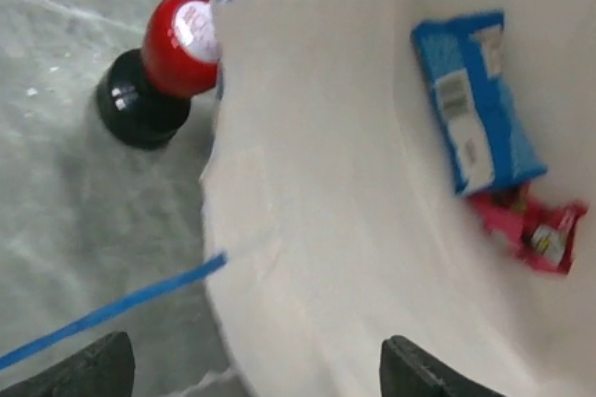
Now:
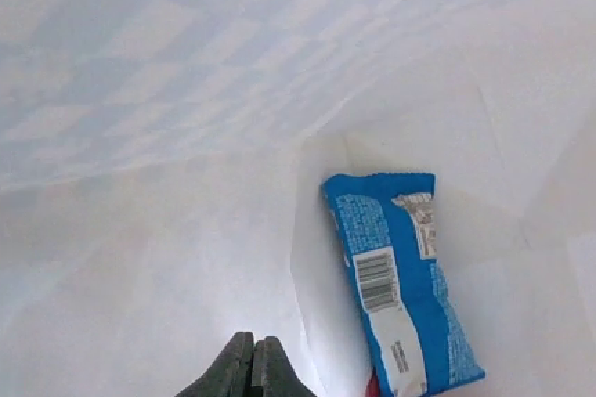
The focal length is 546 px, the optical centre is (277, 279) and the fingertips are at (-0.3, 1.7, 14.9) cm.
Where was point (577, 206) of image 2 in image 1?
out of view
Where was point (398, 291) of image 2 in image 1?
[472, 101]
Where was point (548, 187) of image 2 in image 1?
[587, 18]
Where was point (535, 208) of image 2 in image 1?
[578, 35]
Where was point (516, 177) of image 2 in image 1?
[562, 14]
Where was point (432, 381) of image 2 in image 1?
[499, 170]
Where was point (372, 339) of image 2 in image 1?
[453, 140]
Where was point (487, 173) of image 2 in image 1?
[539, 13]
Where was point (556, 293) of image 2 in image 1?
out of view
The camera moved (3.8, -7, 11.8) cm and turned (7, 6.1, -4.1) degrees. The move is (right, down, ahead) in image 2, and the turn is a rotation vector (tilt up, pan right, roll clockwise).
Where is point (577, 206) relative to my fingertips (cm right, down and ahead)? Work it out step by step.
In image 1: out of view, so can't triangulate
Depth by eye ≈ 25.6 cm
Right of the camera ≈ 14.2 cm
Down from the camera ≈ -3.5 cm
Offset = (right, down, depth) - fingertips = (14.2, -3.5, 25.6) - (-0.3, 1.7, 14.9) = (14.5, -5.2, 10.7) cm
Between the fingers? no
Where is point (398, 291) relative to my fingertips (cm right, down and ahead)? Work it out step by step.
In image 1: (472, 101)
Lens distortion: small
Without the rotation = (472, 101) rotated by (-7, -6.1, 4.1) degrees = (413, 188)
Shift in y = 188 - 291 = -103 px
Pixels from centre = 188 - 279 = -91 px
Depth = (focal length × move down - pixels from centre × move ahead) / shift = (546 × (-7) - (-91) × 11.8) / (-103) = (-3822 - (-1073.8)) / (-103) = -2748.2 / (-103) = 26.7 cm
Right of the camera = (x - centre x) × depth / focal length = (398 - 277) × 26.7 / 546 = 5.9 cm
Down from the camera = (y - centre y) × depth / focal length = (291 - 279) × 26.7 / 546 = 0.6 cm
Offset = (right, down, depth) - fingertips = (5.9, 0.6, 26.7) - (-0.3, 1.7, 14.9) = (6.2, -1.1, 11.8) cm
Between the fingers? no
